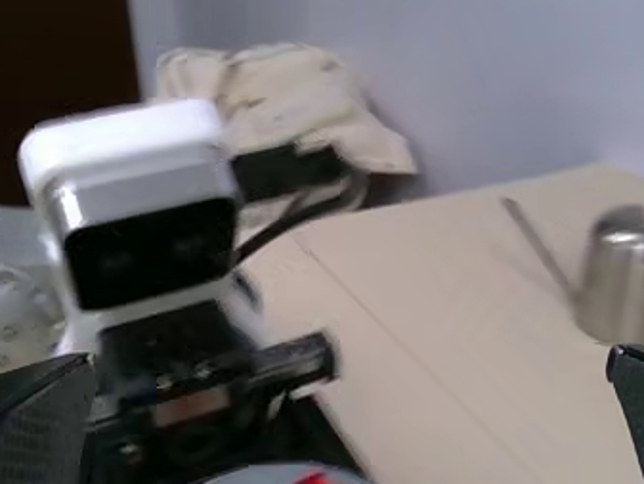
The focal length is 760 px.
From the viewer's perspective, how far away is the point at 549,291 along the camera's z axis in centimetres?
62.0

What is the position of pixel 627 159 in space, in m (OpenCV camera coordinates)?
(0.339, -0.090, 0.858)

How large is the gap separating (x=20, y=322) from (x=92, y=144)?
103mm

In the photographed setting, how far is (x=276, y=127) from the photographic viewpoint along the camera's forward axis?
129.6 centimetres

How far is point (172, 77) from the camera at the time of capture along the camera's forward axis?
1.449 meters

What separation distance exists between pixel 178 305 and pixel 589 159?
81.1 cm

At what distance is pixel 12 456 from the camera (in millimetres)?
73

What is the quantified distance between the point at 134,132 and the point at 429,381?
15.15 inches

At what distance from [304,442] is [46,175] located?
8.8 cm

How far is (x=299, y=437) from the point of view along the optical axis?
0.615ft

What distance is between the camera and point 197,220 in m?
0.165

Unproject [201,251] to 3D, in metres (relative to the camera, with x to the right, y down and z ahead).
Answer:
(-0.028, 0.002, 0.174)

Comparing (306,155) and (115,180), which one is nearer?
(115,180)

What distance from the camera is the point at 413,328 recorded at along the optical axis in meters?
0.571

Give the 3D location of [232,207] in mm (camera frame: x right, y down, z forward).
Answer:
(-20, -7, 166)

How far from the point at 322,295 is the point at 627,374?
52.0 centimetres

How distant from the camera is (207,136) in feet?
0.536

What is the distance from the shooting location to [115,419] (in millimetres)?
167

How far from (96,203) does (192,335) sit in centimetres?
4.5
